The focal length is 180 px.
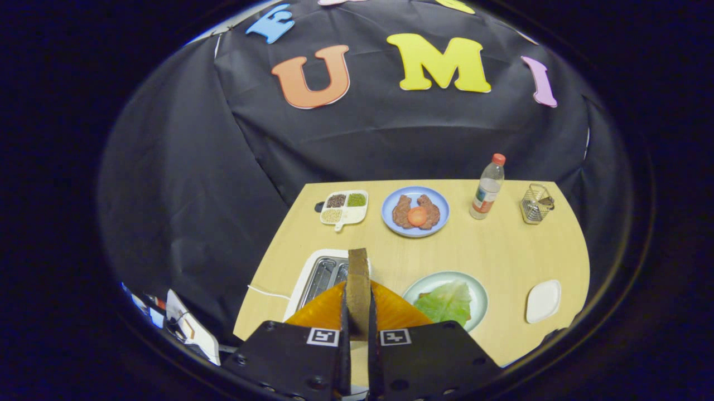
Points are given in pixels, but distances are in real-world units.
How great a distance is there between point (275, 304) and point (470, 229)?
0.596m

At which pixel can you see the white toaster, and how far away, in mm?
(321, 276), 283 mm

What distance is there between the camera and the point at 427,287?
348mm

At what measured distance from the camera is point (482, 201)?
41.6 cm

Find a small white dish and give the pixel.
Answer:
(543,301)

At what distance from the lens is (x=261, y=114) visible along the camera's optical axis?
580mm

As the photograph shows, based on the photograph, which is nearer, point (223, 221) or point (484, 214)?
point (484, 214)

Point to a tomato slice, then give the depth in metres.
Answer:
(415, 211), 0.514 metres

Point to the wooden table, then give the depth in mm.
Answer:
(501, 251), 368 mm

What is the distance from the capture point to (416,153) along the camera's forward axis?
2.288 ft

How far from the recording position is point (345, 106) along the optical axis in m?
0.584

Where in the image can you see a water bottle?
(488, 187)

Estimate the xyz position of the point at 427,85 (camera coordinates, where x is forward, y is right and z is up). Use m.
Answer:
(0.473, 0.235, 0.492)

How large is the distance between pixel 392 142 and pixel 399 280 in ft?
1.899

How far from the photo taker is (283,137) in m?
0.676

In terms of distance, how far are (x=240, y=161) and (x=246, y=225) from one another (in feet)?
1.163

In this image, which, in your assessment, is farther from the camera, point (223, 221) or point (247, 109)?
point (223, 221)

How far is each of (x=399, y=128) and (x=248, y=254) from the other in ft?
3.199

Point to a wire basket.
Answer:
(536, 203)

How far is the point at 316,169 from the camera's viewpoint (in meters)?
0.807

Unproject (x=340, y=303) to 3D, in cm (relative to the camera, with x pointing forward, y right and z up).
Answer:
(10.3, -1.5, -7.6)

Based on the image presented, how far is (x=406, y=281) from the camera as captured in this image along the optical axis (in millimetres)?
381

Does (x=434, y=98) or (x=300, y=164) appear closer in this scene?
(x=434, y=98)
